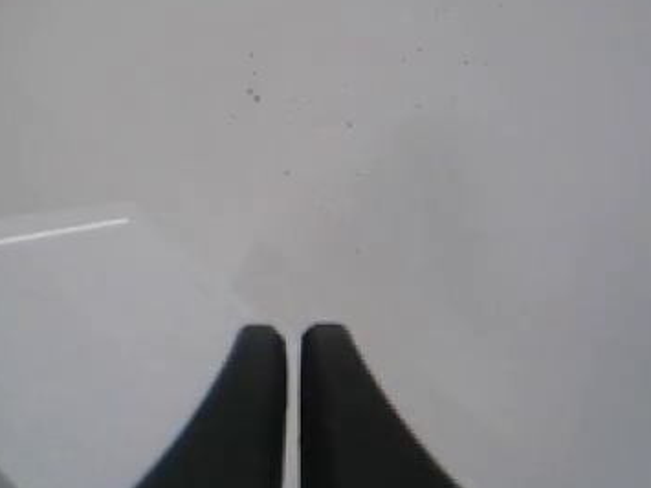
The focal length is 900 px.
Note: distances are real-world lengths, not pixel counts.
The spot at 576,237 and the spot at 206,101 sit about 326 millimeters from each other.
The Euclidean distance from the spot at 472,241 to the spot at 237,259 measures 209 millimeters.
Of the pair the spot at 206,101 and the spot at 576,237, the one farther out is the spot at 206,101.
Seen from the camera, the spot at 266,98 lies at a depth of 730 millimeters.
